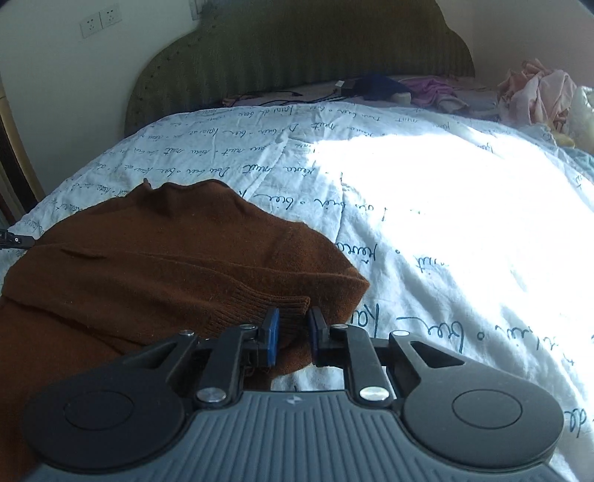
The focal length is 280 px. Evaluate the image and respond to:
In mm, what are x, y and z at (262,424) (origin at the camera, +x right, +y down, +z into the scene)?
(-6, 35, 47)

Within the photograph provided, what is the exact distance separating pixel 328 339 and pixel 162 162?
465 mm

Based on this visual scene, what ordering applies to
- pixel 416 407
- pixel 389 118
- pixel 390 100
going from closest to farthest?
1. pixel 416 407
2. pixel 389 118
3. pixel 390 100

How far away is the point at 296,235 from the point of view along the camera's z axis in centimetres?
24.1

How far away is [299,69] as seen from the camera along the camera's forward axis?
40.12 inches

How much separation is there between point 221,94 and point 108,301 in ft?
3.31

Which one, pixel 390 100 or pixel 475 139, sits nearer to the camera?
pixel 475 139

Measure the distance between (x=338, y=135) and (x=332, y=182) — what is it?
0.425ft

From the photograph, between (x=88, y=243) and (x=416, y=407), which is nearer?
(x=416, y=407)

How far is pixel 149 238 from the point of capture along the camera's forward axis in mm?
277

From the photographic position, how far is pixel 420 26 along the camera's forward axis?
1.05m

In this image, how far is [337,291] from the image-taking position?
16.4 centimetres

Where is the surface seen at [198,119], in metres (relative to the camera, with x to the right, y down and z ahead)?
(-0.226, -0.305, 0.581)

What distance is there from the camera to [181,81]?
33.92 inches

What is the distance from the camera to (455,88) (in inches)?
39.61

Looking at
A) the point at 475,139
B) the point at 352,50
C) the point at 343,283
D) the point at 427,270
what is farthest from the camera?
the point at 352,50

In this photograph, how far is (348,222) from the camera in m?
0.26

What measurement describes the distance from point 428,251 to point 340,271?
3.17 inches

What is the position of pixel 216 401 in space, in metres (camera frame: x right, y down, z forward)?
(-0.017, 0.034, 0.053)

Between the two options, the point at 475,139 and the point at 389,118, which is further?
the point at 389,118

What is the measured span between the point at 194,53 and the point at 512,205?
1095 mm

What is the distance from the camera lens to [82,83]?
27.54 inches

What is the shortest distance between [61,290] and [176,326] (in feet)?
0.61
